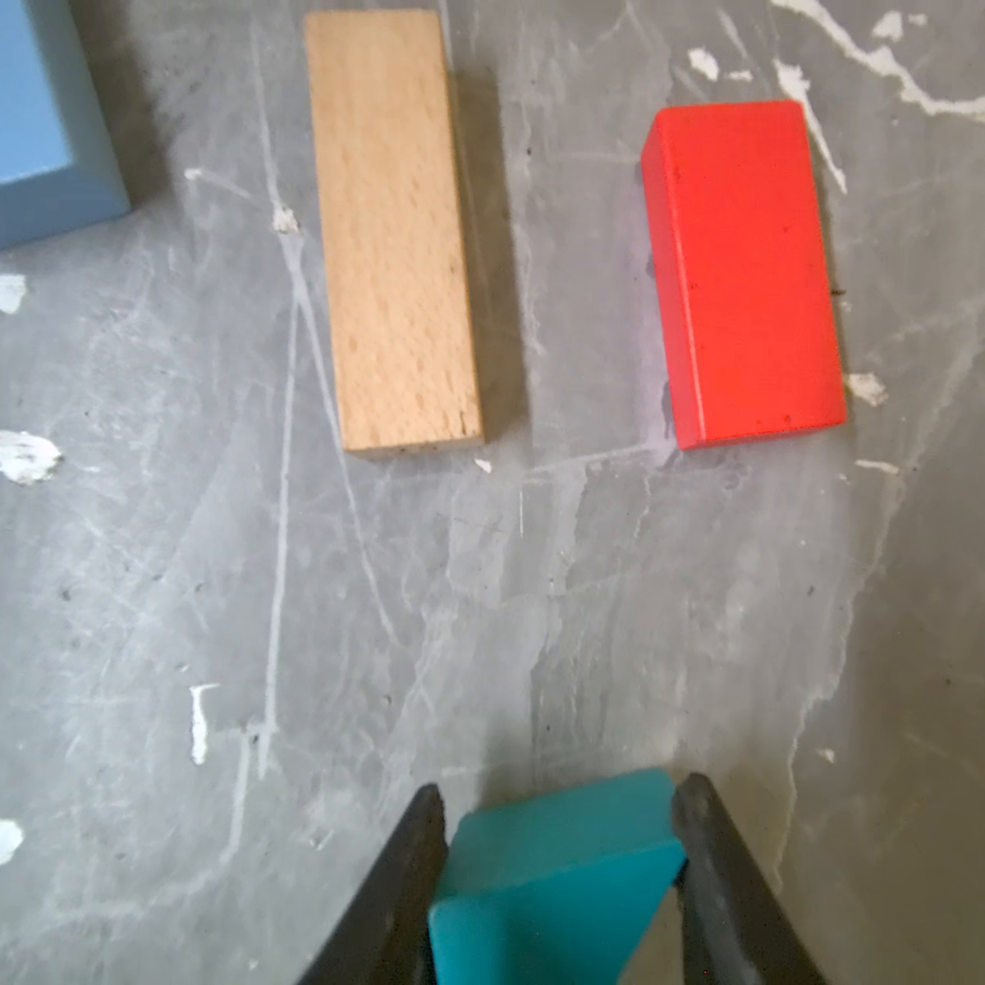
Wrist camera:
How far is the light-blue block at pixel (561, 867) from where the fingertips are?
The gap is 11 millimetres.
